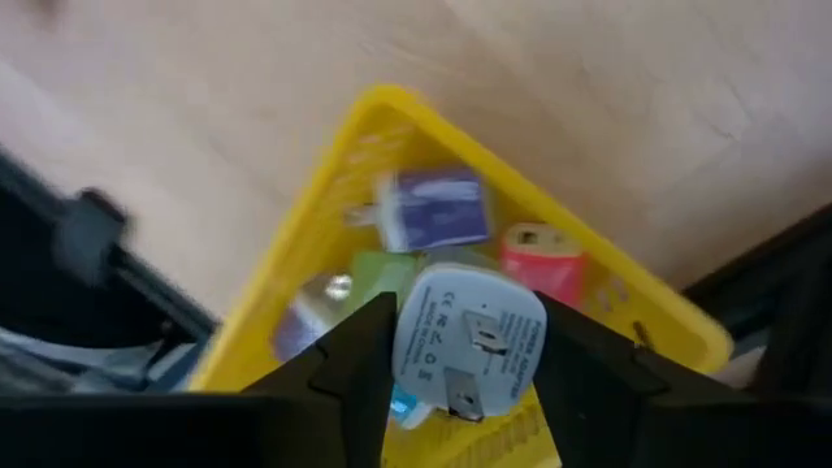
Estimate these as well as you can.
1. Could you tell me whether the white plug adapter near (x=464, y=341) would fit into a gap 0.5 inches wide? Return a boolean.
False
2. Range to the yellow bin near (x=341, y=169)? No need to be exact.
4 inches or so.
3. Between the yellow bin near (x=341, y=169) and the purple block near (x=436, y=207), how far is it? No need to be exact.
It comes to 1 inch.
